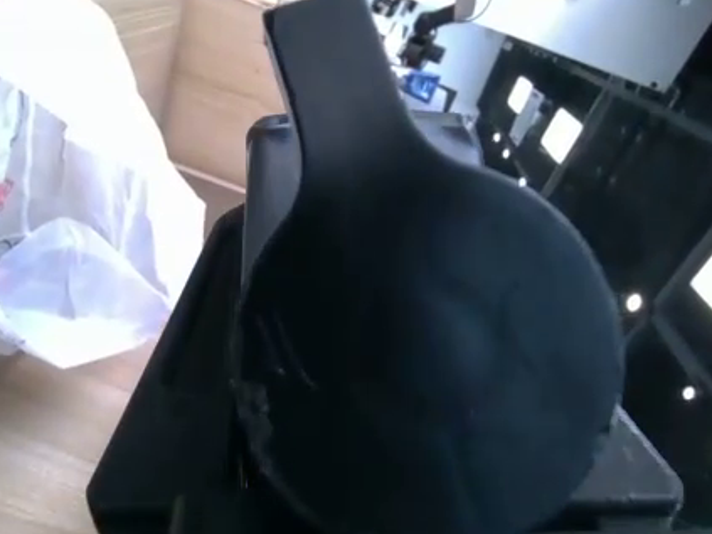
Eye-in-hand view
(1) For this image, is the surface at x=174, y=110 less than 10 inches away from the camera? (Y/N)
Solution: N
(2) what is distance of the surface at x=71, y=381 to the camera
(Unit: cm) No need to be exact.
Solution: 58 centimeters from the camera.
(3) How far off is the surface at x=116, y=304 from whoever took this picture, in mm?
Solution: About 547 millimeters from the camera.
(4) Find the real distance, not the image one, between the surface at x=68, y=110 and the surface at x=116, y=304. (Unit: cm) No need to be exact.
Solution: Just about 26 centimeters.
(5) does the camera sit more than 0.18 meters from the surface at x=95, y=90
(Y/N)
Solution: Y
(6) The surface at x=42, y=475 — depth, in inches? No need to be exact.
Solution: 19 inches from the camera.
